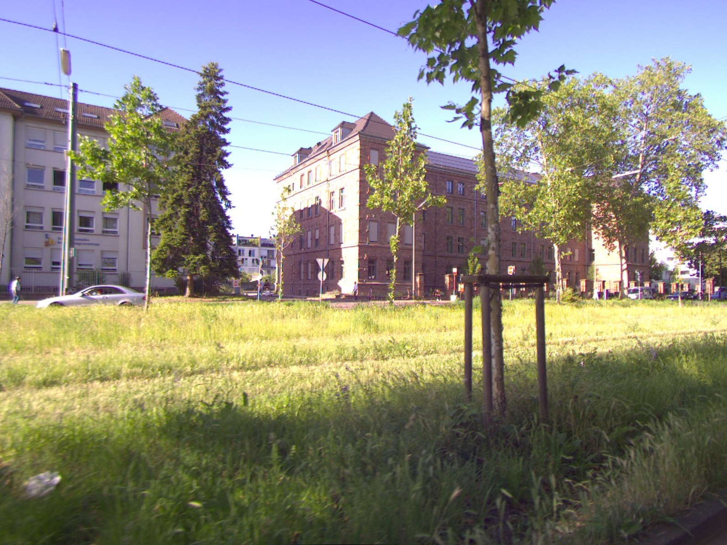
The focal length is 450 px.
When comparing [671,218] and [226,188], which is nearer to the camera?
[671,218]

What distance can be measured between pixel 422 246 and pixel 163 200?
1337 inches

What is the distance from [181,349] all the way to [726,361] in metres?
8.98

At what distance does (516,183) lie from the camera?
38.8 m

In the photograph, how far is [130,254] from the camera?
127ft

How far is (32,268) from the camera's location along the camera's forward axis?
3568 cm

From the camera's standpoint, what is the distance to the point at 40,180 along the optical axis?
41.1 meters

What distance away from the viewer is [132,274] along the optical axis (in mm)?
38740

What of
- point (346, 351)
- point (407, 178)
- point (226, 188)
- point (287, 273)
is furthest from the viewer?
point (287, 273)

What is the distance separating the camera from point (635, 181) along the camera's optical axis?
4465 centimetres

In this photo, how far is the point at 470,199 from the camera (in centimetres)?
6258

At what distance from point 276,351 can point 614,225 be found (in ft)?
150

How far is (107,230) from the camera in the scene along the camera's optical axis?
1517 inches

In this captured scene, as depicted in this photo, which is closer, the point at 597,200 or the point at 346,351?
the point at 346,351

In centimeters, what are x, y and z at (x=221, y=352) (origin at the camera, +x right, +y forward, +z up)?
(-243, 751, -130)

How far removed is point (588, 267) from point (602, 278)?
8448mm

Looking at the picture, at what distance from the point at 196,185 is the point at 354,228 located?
17982mm

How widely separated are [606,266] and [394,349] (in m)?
75.1

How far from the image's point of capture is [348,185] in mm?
47699

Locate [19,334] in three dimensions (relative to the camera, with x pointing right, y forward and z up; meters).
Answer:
(-6.82, 8.60, -1.17)

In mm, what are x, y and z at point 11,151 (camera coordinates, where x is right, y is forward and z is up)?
(-28189, 34759, 9258)

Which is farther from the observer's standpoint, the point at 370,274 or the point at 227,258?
the point at 370,274

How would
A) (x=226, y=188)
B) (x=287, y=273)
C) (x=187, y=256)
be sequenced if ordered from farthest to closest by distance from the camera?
(x=287, y=273)
(x=226, y=188)
(x=187, y=256)
